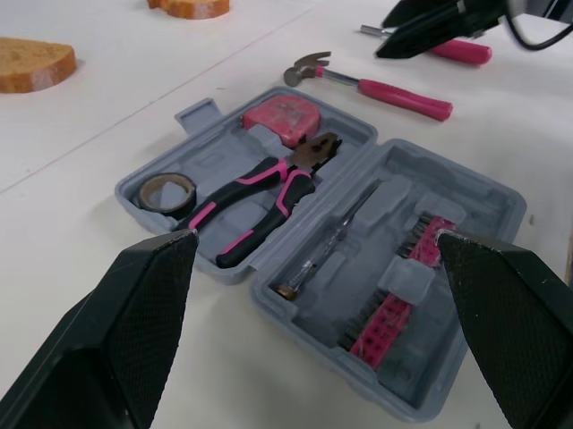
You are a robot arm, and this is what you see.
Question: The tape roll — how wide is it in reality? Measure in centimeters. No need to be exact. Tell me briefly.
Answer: Probably around 4 cm.

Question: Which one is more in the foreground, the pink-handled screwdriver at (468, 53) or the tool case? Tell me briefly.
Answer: The tool case.

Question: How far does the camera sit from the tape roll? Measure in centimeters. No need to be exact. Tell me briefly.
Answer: Roughly 27 cm from the viewpoint.

